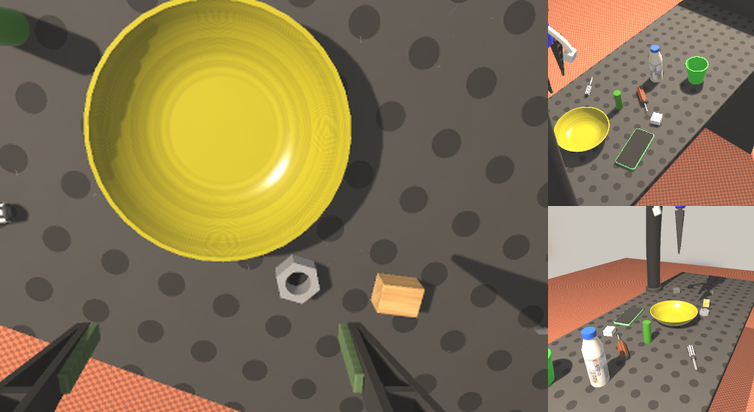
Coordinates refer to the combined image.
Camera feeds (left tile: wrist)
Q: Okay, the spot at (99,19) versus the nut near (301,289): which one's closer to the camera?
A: The spot at (99,19)
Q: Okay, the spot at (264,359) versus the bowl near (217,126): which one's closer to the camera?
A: The bowl near (217,126)
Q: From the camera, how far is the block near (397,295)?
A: Roughly 38 cm
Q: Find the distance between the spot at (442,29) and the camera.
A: Roughly 34 cm
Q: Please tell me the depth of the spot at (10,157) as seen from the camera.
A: Roughly 35 cm
